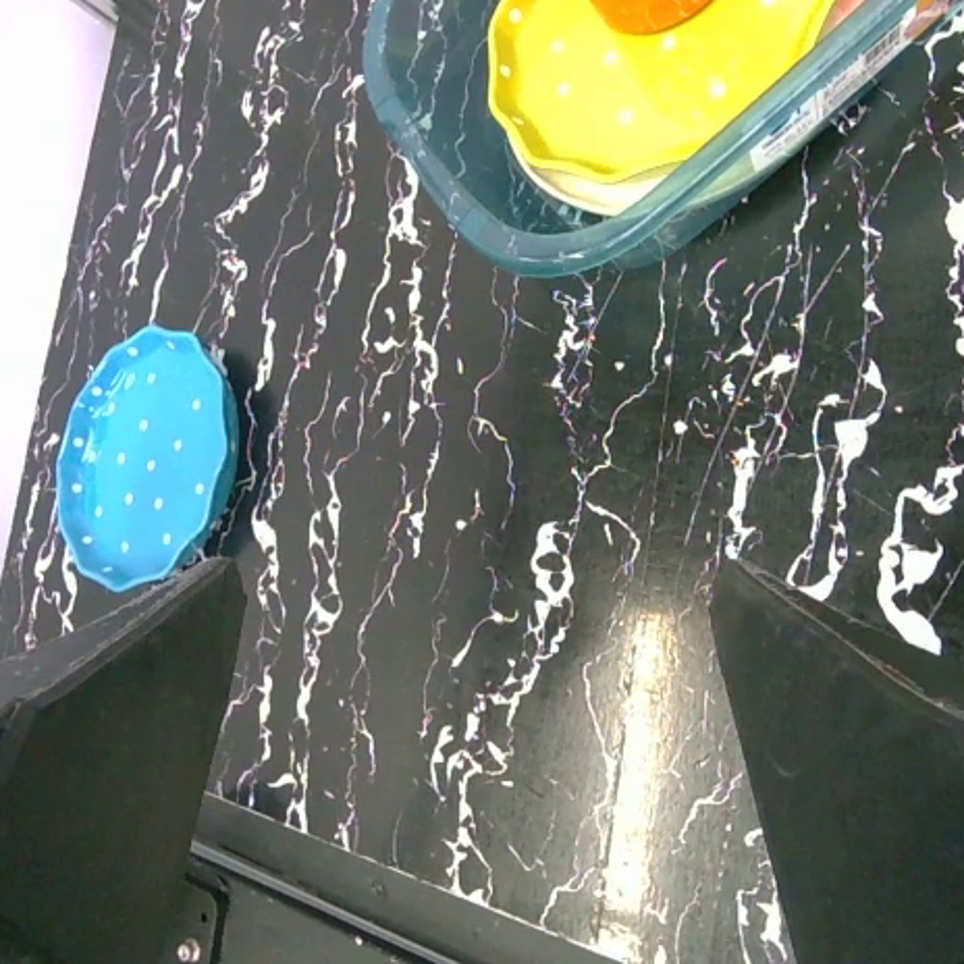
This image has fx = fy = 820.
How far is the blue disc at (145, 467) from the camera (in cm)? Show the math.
Physical size ≈ 19.6 cm
Edges: (127, 591), (167, 328)
Apparent size = √((167 − 127)² + (591 − 328)²) = 266 px
Distance from the camera = focal length × physical size ÷ apparent size = 820 × 19.6 ÷ 266 = 60.4 cm
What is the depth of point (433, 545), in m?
0.474
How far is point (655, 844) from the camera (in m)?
0.379
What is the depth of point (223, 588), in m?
0.137
